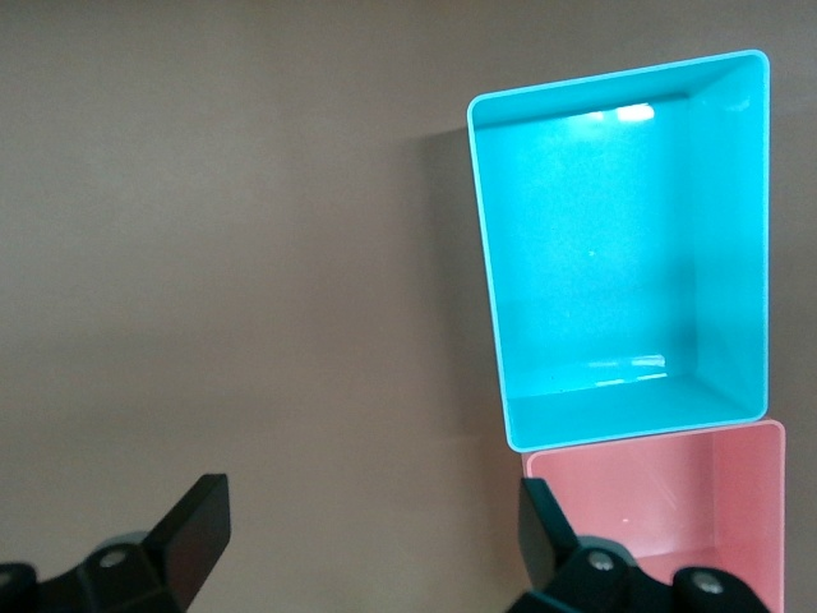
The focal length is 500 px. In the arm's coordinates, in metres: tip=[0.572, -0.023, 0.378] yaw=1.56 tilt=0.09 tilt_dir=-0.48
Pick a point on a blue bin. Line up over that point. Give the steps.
Blue bin: pixel (622, 181)
Spot straight below the gripper: (411, 297)
Error right in the image ≈ 0.216 m
Error up in the image ≈ 0.118 m
Image right, in the arm's axes = (cos(yaw), sin(yaw)) = (cos(1.56), sin(1.56)) = (0.011, 1.000)
Image up, in the arm's axes = (-sin(yaw), cos(yaw)) = (-1.000, 0.011)
Move = error right × image right + error up × image up = 0.216 × (0.011, 1.000) + 0.118 × (-1.000, 0.011) = (-0.116, 0.217) m
New position = tip + move = (0.572, -0.023) + (-0.116, 0.217) = (0.456, 0.194) m
Distance to move = √((-0.116)² + 0.217²) = 0.246 m
Lined up before the move (within 0.02 m)? 0.246 ≥ 0.02, so no
